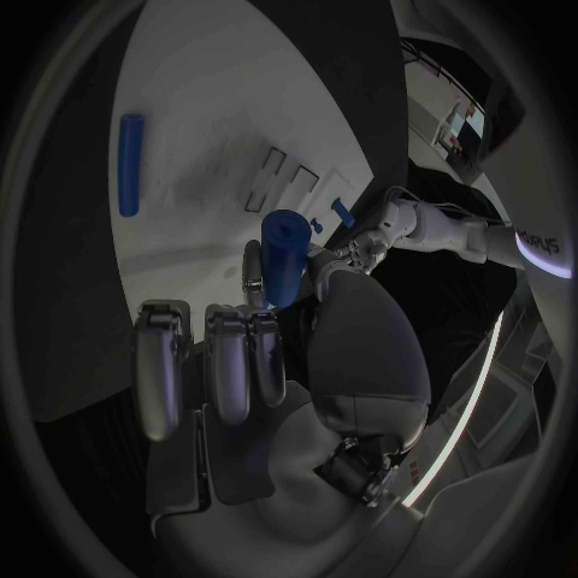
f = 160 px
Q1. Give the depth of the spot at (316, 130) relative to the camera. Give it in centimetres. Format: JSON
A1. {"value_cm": 13.5}

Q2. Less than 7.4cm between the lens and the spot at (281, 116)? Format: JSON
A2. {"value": false}

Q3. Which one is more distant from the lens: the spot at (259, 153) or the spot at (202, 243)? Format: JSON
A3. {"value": "spot at (202, 243)"}

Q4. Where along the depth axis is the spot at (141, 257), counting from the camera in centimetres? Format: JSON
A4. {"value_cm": 11.0}

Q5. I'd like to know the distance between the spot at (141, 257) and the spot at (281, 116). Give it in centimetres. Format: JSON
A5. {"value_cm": 15.4}

